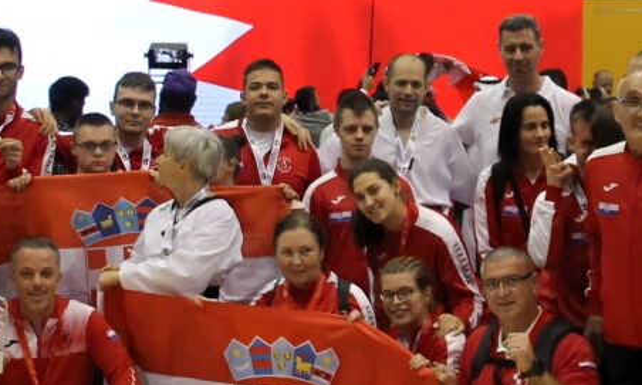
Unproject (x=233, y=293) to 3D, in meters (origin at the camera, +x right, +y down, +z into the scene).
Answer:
(-0.40, 0.46, 5.96)

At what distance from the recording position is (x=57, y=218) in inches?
235

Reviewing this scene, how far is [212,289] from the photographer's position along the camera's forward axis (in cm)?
591

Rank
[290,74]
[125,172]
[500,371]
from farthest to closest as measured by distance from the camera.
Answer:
[290,74]
[125,172]
[500,371]

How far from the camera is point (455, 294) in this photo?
5.54 meters

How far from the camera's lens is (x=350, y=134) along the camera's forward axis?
5.83 m

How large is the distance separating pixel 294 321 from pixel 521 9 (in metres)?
11.7

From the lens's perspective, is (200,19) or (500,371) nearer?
(500,371)

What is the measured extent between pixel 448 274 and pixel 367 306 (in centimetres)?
40

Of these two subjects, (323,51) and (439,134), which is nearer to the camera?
(439,134)

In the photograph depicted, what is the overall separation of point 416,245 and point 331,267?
17.3 inches

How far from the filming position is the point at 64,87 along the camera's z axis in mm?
7977

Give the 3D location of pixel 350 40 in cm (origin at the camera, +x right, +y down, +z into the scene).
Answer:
(35, -183, 1601)

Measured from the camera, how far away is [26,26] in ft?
51.3

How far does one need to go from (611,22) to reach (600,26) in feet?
0.57

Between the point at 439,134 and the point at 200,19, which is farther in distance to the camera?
the point at 200,19

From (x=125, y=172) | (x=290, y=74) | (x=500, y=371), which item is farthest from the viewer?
(x=290, y=74)

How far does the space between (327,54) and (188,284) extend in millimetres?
10742

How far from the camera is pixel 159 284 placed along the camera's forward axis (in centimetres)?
545

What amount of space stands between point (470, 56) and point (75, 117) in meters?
8.78

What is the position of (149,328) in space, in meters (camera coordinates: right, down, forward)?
(-0.72, 0.57, 5.51)

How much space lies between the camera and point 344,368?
5.13 metres

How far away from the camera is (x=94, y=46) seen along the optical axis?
15.7 m
